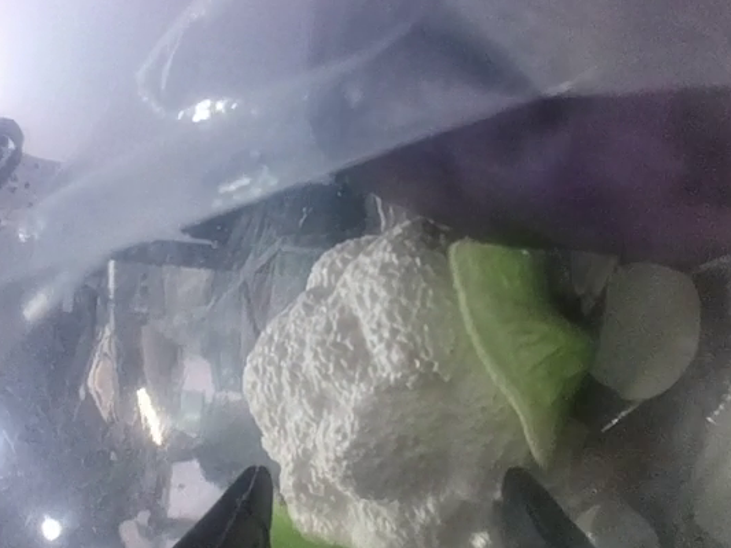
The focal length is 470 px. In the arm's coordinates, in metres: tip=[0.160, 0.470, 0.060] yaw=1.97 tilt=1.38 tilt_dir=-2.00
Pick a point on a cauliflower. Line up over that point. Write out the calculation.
Cauliflower: at (386, 418)
Where the gripper would land: (386, 491)
Gap right in the picture ~ 0.012 m
Gap up in the picture ~ 0.016 m
Picture right, in the arm's axes = (cos(yaw), sin(yaw)) = (cos(1.97), sin(1.97)) = (-0.389, 0.921)
Picture up, in the arm's axes = (-sin(yaw), cos(yaw)) = (-0.921, -0.389)
Move = gap right * picture right + gap up * picture up = 0.012 * (-0.389, 0.921) + 0.016 * (-0.921, -0.389) = (-0.019, 0.005) m
Goal = tip + move = (0.160, 0.470) + (-0.019, 0.005) = (0.141, 0.475) m
Length of the move = sqrt((-0.019)**2 + 0.005**2) = 0.01965 m
Lined up to begin with (within 0.02 m)? 0.01965 < 0.02, so yes
